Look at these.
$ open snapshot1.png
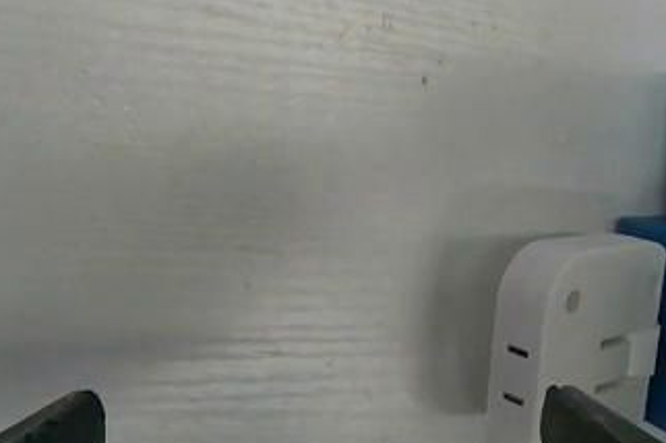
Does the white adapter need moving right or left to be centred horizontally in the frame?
left
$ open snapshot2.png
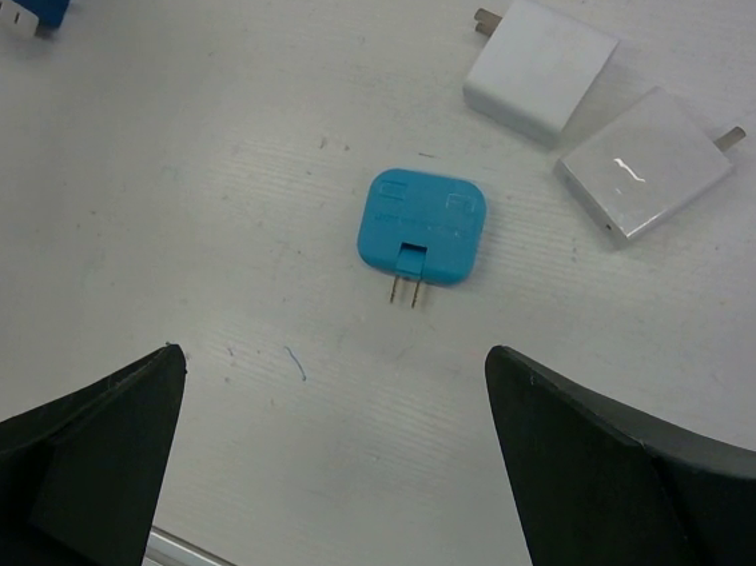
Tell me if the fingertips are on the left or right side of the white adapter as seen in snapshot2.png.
left
